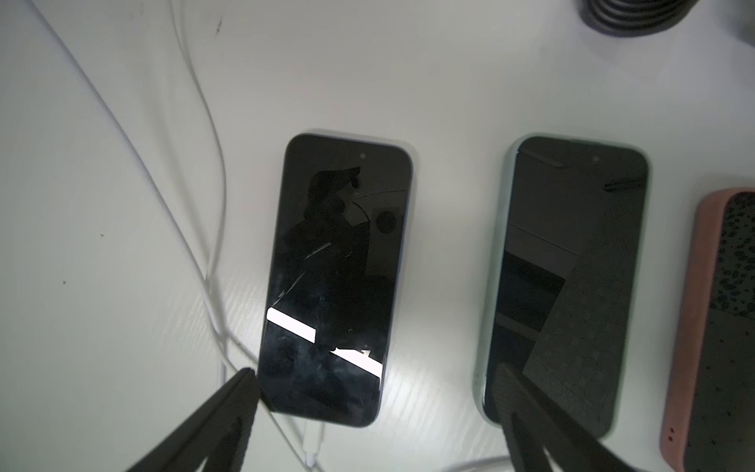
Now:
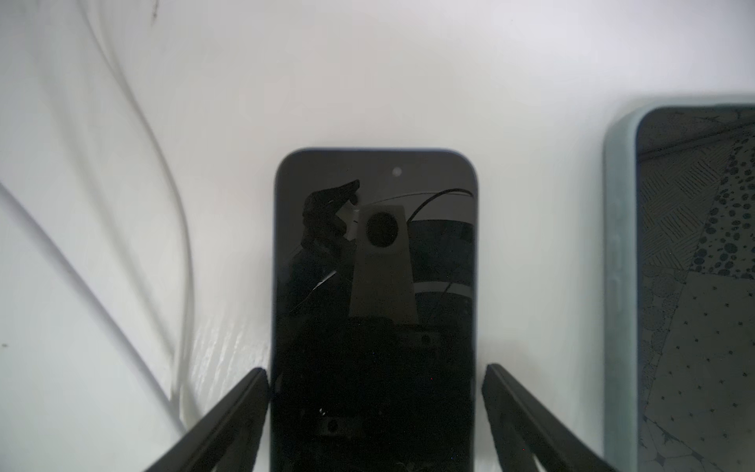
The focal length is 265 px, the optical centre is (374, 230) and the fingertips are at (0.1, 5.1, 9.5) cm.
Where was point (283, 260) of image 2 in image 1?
[286, 226]
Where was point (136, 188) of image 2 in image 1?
[194, 145]
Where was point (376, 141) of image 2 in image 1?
[358, 136]
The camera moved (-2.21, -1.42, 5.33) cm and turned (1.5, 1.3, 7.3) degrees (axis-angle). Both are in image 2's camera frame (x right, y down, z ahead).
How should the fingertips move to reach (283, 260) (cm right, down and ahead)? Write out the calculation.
Match in image 1: (286, 226)
Lens distortion: small, but non-square pixels can throw off triangulation
Estimated depth ≈ 9.5 cm
Right of the camera = (x − centre x) × depth ÷ focal length = (283 − 374) × 9.5 ÷ 265 = -3.3 cm
Down from the camera = (y − centre y) × depth ÷ focal length = (260 − 230) × 9.5 ÷ 265 = 1.1 cm
Offset = (right, down, depth) − fingertips = (-3.3, 1.1, 9.5) − (0.1, 5.1, 9.5) = (-3.4, -4.0, 0.0) cm
Would closing now pinch that exact spot? no
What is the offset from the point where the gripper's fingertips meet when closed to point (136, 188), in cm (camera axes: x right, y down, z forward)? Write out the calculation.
Match in image 1: (194, 145)
Lens distortion: small
Corrected for the turn = (194, 145) rotated by (-1.5, -1.3, -7.3) degrees = (177, 175)
Disparity in x = 177 − 136 = 41 px
Pixels from centre = 177 − 374 = -197 px
Depth = (focal length × move right − pixels from centre × move ahead) ÷ disparity = (265 × (-2.21) − (-197) × 5.33) ÷ 41 = (-585.65 − (-1050.01)) ÷ 41 = 464.36 ÷ 41 = 11.3 cm
Right of the camera = (x − centre x) × depth ÷ focal length = (136 − 374) × 11.3 ÷ 265 = -10.1 cm
Down from the camera = (y − centre y) × depth ÷ focal length = (188 − 230) × 11.3 ÷ 265 = -1.8 cm
Offset = (right, down, depth) − fingertips = (-10.1, -1.8, 11.3) − (0.1, 5.1, 9.5) = (-10.2, -6.9, 1.8) cm
Would closing now pinch that exact spot? no
